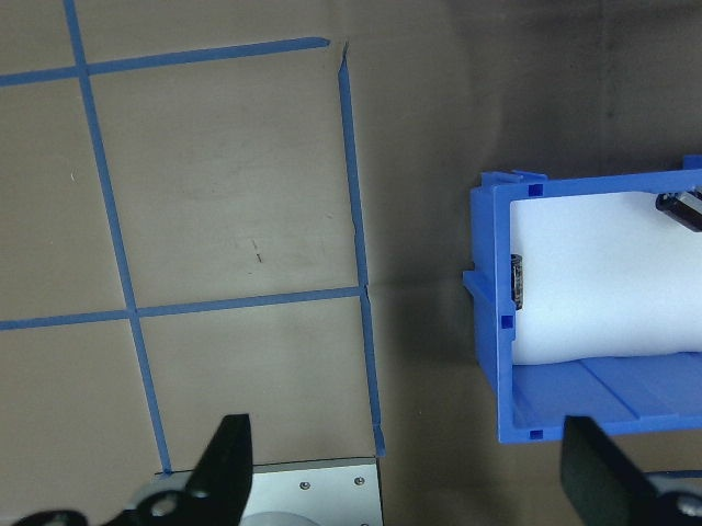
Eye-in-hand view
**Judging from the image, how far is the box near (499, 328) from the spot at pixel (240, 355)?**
Roughly 280 mm in a straight line.

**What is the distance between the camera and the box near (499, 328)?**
About 378 mm from the camera.

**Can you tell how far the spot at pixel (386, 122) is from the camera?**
Looks like 476 mm.

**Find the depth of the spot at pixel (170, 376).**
The camera is 541 mm from the spot at pixel (170, 376).

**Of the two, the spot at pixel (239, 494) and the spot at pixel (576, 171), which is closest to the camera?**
The closer one is the spot at pixel (239, 494).

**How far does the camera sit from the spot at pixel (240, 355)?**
I'd estimate 534 mm.

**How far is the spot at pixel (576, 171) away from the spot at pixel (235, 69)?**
Roughly 334 mm.

